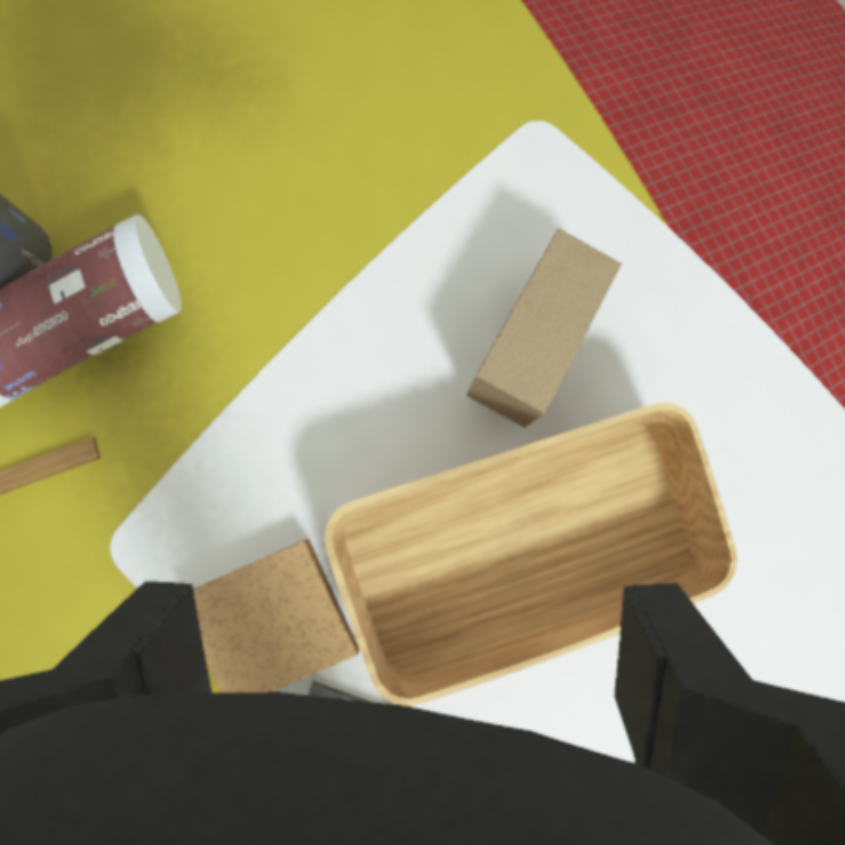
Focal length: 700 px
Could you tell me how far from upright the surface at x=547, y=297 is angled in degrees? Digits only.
90
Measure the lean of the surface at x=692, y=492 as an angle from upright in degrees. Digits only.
0
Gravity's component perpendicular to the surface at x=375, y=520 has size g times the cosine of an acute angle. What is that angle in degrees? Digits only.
0
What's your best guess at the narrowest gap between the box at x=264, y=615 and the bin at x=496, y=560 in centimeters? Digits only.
1
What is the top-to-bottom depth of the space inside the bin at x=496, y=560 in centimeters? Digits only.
7
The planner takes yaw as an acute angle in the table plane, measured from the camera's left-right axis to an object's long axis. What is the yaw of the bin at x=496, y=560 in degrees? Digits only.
18
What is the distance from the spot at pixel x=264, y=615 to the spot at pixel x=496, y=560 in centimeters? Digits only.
15
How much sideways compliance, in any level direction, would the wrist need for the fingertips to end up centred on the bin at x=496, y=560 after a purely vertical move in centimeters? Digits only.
7
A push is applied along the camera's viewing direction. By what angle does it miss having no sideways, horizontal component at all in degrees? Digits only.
7
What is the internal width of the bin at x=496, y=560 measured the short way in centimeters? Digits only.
11
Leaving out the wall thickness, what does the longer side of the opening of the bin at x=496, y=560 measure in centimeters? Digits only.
21
